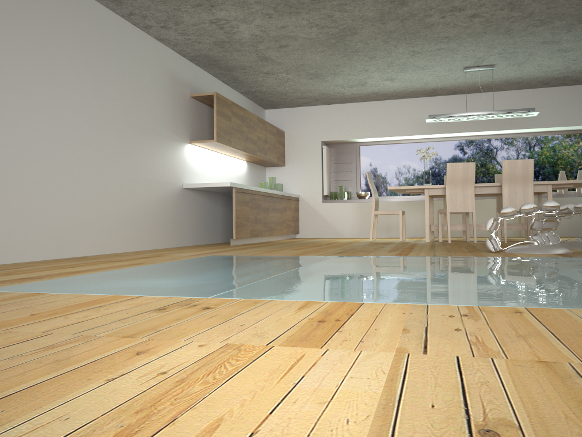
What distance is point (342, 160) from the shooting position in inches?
379

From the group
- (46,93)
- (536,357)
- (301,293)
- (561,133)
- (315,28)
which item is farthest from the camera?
(561,133)

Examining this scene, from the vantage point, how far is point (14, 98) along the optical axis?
393cm

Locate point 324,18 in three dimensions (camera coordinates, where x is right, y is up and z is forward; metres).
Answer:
(0.35, 2.13, 5.36)

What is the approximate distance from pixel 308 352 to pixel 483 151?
8.71 metres

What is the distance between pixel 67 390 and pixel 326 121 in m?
8.80

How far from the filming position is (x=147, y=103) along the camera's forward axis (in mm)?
5738

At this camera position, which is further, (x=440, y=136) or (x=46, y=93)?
(x=440, y=136)

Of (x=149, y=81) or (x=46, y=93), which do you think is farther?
(x=149, y=81)

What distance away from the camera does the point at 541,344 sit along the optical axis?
1140 millimetres

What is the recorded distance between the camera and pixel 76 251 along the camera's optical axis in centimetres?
459

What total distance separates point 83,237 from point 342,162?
5850 mm

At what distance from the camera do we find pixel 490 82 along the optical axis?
7970mm

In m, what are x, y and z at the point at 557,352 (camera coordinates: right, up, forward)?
(0.56, -0.28, 1.07)

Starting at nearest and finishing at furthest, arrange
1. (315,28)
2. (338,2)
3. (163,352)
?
(163,352) → (338,2) → (315,28)

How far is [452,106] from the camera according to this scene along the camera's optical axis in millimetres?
8736

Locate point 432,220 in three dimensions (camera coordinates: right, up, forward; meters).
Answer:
(2.15, -0.03, 7.73)

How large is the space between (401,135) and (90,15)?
18.7 ft

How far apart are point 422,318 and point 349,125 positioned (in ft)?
26.4

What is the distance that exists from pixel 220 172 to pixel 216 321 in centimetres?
633

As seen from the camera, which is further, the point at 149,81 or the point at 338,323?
the point at 149,81

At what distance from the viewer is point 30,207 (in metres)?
4.08

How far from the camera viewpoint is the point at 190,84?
6.74 m
